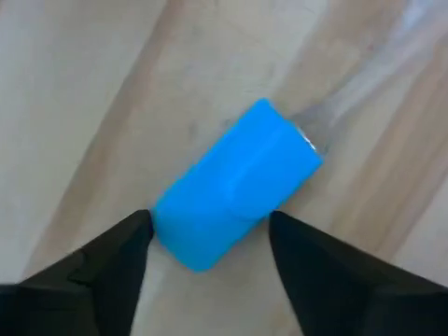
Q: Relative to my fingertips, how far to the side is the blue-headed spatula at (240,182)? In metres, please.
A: right 0.009
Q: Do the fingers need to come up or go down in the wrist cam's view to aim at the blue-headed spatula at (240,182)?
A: up
